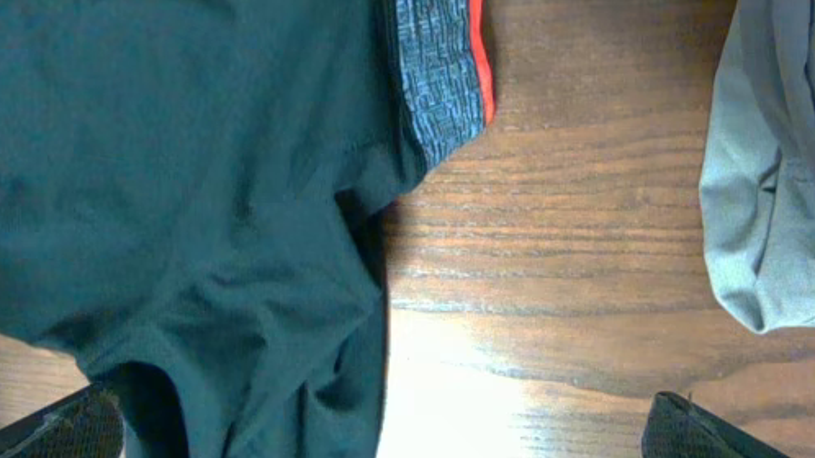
Ignoring left-right and up-down, how far ahead of the fingers along the gripper's axis is the black garment at column 153, row 125 (m)?
=> approx. 0.219 meters
So is the black garment at column 153, row 125 left of the fingers, or right of them?
=> left
